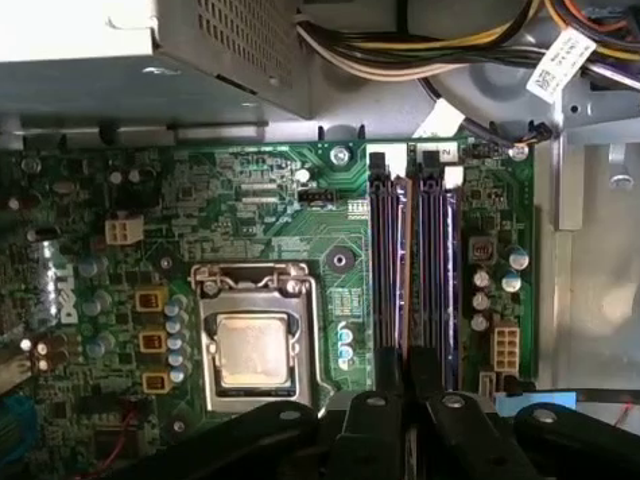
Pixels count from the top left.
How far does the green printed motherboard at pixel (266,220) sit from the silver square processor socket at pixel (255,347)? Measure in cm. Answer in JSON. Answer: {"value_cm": 5.4}
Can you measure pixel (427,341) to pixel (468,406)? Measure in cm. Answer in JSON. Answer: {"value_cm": 8.4}
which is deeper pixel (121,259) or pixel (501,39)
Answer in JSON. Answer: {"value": "pixel (121,259)"}
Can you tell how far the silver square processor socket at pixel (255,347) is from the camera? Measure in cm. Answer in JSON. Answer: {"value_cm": 23.1}
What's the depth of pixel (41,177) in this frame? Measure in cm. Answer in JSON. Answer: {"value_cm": 23.6}
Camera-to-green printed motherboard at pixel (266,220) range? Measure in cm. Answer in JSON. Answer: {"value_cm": 22.6}
